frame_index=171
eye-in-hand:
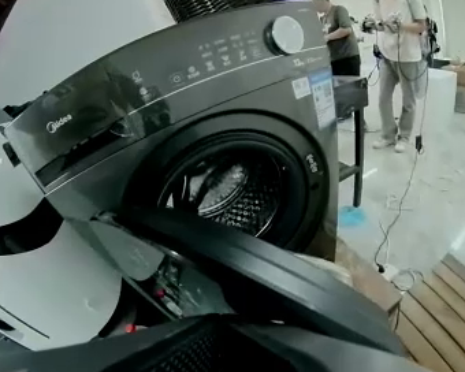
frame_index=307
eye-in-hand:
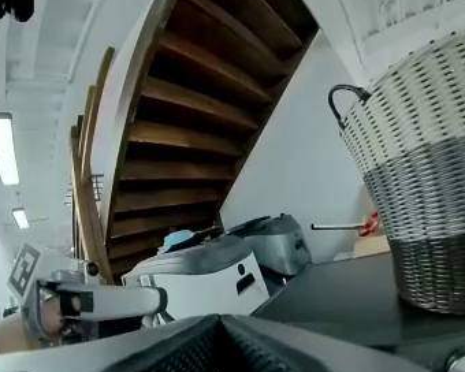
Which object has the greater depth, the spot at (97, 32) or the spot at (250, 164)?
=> The spot at (250, 164) sits farther back.
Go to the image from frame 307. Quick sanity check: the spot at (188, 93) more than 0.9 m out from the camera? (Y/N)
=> Y
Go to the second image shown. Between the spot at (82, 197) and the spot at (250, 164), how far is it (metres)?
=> Somewhere around 1.521 m.
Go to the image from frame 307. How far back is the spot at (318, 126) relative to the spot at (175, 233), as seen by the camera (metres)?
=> Looks like 0.552 m.
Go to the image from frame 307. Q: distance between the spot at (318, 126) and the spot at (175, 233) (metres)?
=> It's about 1.402 m.
